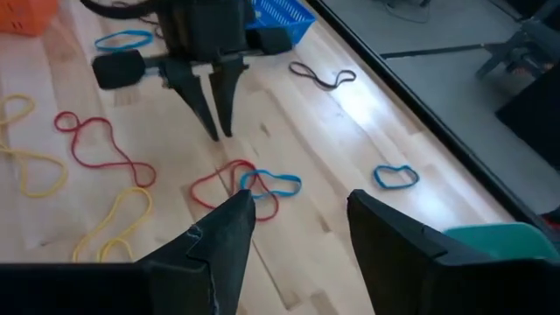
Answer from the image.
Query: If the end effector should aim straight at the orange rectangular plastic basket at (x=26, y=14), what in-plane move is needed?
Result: left by 0.311 m; up by 0.094 m
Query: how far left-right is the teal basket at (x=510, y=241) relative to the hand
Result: right by 0.259 m
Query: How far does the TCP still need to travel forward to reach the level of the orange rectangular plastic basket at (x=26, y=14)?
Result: 0.278 m
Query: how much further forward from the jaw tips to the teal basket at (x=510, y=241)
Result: 0.177 m
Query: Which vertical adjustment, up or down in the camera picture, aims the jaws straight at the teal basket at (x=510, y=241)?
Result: down
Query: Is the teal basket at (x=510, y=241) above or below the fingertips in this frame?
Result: below
